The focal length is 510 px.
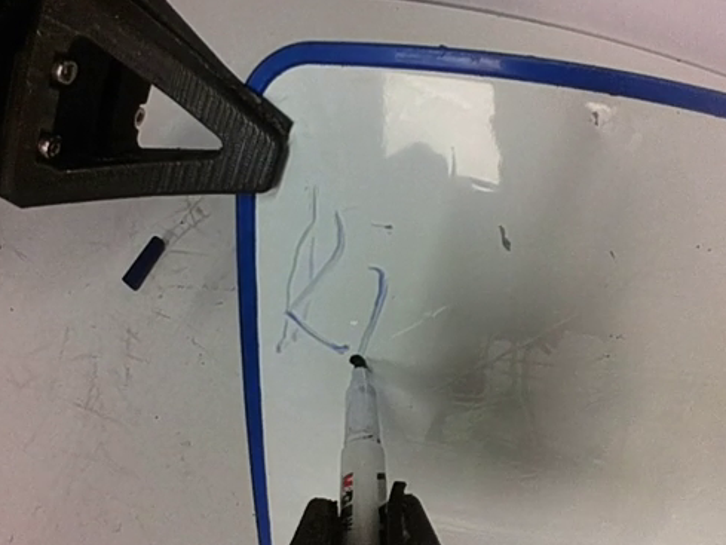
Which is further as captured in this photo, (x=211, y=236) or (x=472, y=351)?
(x=211, y=236)

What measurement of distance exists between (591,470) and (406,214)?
9.9 centimetres

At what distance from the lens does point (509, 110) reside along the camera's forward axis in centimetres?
11.0

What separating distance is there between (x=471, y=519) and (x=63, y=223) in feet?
1.26

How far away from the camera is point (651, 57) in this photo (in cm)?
43.9

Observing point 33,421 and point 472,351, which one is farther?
point 33,421

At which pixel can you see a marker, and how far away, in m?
[361, 443], 0.115 m

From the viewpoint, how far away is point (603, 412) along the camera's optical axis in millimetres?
133

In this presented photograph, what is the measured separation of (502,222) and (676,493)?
11.4 centimetres

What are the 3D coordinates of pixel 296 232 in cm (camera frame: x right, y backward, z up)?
(-1.8, -13.5, 1.1)

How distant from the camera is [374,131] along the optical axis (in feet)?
0.39

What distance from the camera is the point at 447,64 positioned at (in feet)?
0.36

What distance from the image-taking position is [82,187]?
124mm

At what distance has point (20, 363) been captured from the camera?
0.992ft

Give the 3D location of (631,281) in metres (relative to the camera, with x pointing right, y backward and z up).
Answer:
(0.068, -0.118, -0.002)

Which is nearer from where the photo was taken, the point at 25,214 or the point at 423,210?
the point at 423,210

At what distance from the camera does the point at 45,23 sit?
0.10 m
